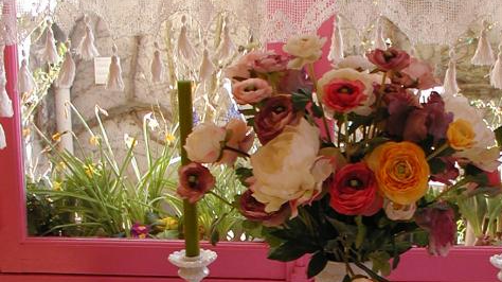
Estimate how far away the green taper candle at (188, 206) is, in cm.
133.8
